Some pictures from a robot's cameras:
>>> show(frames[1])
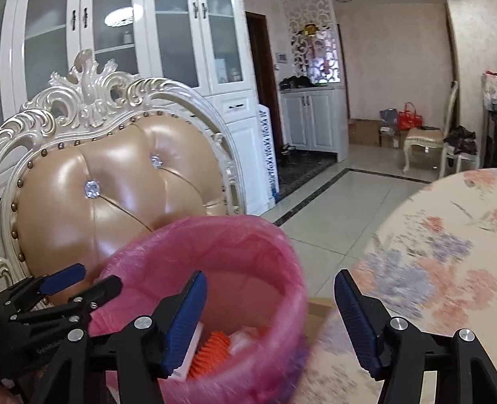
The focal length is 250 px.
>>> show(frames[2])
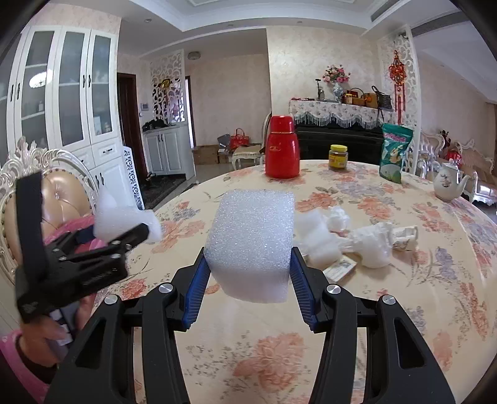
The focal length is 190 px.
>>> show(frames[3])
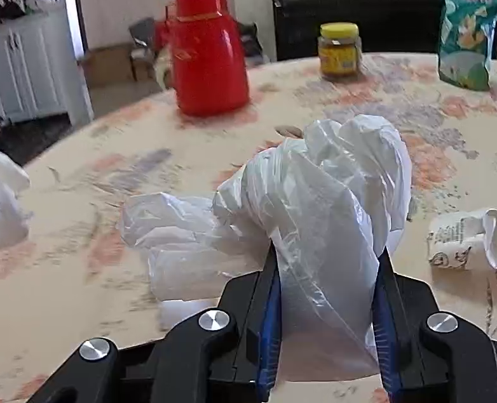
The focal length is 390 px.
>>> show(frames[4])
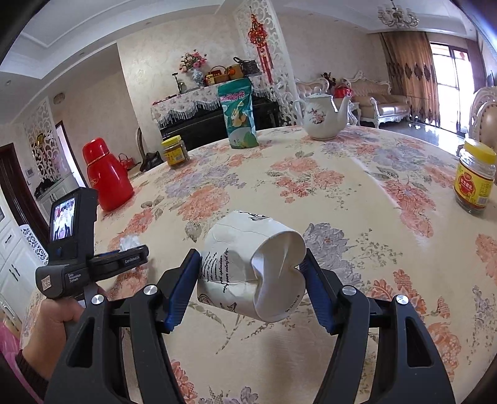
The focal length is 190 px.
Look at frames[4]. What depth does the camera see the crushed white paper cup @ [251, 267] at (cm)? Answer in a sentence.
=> In camera coordinates, the crushed white paper cup @ [251, 267] has a depth of 8 cm.
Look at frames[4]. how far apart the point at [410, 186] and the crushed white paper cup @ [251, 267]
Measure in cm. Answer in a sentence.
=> The point at [410, 186] and the crushed white paper cup @ [251, 267] are 35 cm apart.
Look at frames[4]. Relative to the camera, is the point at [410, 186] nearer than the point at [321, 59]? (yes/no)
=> yes
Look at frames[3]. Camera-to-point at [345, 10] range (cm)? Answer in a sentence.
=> The camera sees the point at [345, 10] at a depth of 207 cm.
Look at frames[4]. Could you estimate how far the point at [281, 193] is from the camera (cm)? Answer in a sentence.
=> Measured from the camera, the point at [281, 193] is 34 cm away.
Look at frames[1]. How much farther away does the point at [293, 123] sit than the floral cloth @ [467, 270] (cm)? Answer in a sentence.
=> Relative to the floral cloth @ [467, 270], the point at [293, 123] is further back by 302 cm.
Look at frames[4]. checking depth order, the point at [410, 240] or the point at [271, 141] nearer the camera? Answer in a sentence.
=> The nearer to the camera, of the point at [410, 240] and the point at [271, 141], is the point at [410, 240].
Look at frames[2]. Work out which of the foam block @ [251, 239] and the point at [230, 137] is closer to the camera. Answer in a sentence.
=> When the foam block @ [251, 239] and the point at [230, 137] are compared by distance to the camera, the closer is the foam block @ [251, 239].
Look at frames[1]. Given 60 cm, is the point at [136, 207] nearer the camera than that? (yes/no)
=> yes
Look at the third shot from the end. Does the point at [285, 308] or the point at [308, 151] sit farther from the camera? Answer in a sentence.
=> From the camera's viewpoint, the farther of the point at [285, 308] and the point at [308, 151] is the point at [308, 151].
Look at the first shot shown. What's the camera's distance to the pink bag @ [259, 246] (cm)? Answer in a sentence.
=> The camera is separated from the pink bag @ [259, 246] by 29 cm.
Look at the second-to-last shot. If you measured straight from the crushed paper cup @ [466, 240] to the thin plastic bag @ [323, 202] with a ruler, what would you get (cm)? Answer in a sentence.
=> The 3D distance between the crushed paper cup @ [466, 240] and the thin plastic bag @ [323, 202] comes to 23 cm.
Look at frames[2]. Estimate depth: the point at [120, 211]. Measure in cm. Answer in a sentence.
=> The camera sees the point at [120, 211] at a depth of 19 cm.
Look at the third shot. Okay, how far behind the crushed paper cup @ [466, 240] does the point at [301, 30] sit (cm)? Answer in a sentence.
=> Depth-wise, the point at [301, 30] exceeds the crushed paper cup @ [466, 240] by 187 cm.
